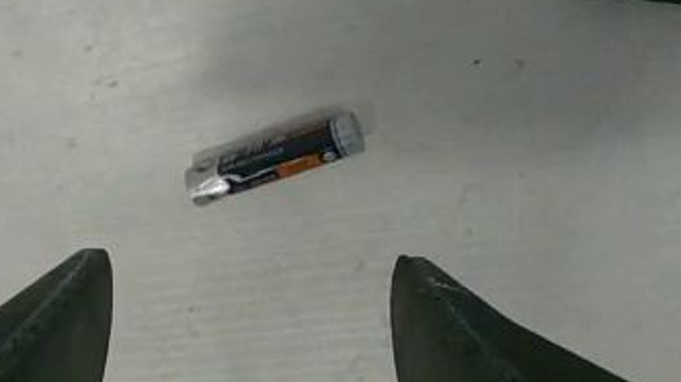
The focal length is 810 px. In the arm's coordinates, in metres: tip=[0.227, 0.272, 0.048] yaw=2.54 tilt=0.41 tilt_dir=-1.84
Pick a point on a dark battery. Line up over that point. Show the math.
Dark battery: at (294, 148)
Spot straight below the gripper: (277, 163)
Gap right in the picture ≈ 0.004 m
Gap up in the picture ≈ 0.004 m
Picture right, in the arm's axes = (cos(yaw), sin(yaw)) = (cos(2.54), sin(2.54)) = (-0.824, 0.566)
Picture up, in the arm's axes = (-sin(yaw), cos(yaw)) = (-0.566, -0.824)
Move = gap right × picture right + gap up × picture up = 0.004 × (-0.824, 0.566) + 0.004 × (-0.566, -0.824) = (-0.006, -0.001) m
New position = tip + move = (0.227, 0.272) + (-0.006, -0.001) = (0.221, 0.271) m
Length of the move = √((-0.006)² + (-0.001)²) = 0.006 m
Lined up to begin with (within 0.02 m)? 0.006 < 0.02, so yes
